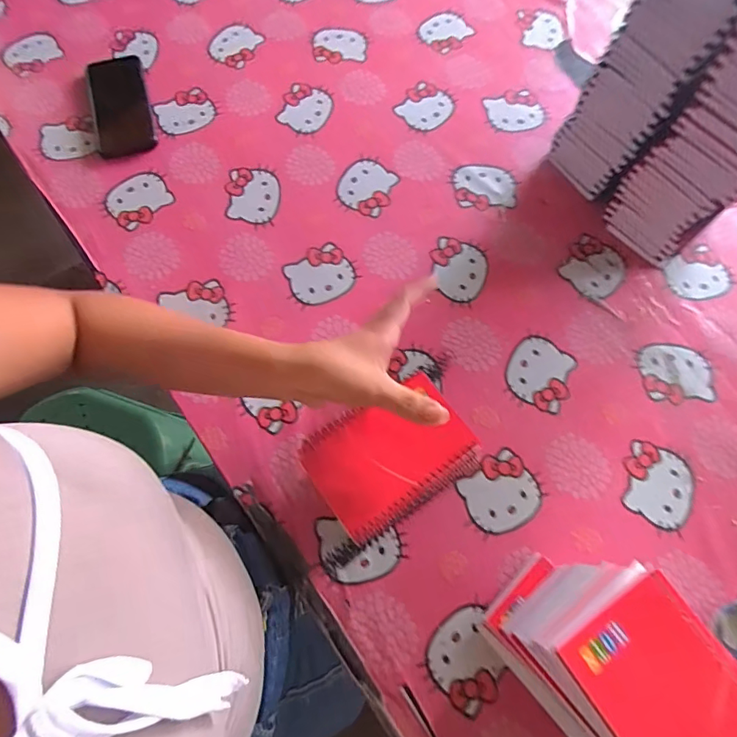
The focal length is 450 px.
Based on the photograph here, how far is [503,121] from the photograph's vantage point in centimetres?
63.1

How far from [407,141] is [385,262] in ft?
0.63

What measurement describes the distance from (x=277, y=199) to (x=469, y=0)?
1.542 ft

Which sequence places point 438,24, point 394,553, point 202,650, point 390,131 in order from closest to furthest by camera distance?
point 202,650 → point 394,553 → point 390,131 → point 438,24

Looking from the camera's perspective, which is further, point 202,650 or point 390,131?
point 390,131

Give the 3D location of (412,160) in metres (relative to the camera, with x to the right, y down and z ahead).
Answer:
(0.059, -0.278, 0.606)

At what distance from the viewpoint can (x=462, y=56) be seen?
2.224 ft

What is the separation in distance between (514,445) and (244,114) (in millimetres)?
565

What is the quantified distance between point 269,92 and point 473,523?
631 mm

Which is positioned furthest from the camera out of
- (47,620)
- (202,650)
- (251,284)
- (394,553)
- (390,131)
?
(390,131)

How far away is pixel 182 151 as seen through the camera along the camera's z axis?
611 mm

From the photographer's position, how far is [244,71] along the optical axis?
66.2 centimetres

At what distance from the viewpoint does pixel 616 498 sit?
0.47m

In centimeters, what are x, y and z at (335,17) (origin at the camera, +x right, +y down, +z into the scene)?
(-5.1, -53.7, 69.5)

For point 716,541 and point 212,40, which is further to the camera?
point 212,40

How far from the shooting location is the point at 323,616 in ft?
1.41

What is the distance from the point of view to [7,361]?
304mm

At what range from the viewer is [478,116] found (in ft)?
2.08

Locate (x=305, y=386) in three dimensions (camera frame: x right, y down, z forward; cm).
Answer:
(-4.6, 1.3, 33.2)

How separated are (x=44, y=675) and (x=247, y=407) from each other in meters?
0.32

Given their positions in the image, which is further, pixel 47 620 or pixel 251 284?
pixel 251 284

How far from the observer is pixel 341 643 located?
42.2 centimetres

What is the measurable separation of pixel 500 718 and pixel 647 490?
26.0cm
